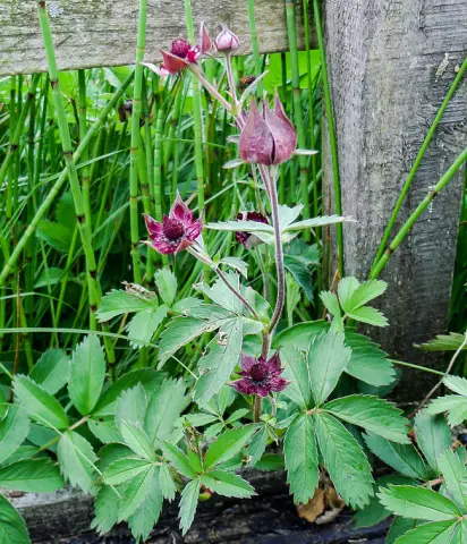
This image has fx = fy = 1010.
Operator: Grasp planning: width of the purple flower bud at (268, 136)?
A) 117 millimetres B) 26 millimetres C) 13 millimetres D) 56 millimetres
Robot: B
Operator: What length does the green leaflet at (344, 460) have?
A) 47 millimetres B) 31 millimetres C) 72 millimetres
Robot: A
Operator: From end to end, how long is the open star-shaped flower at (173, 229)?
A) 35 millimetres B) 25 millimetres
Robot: B
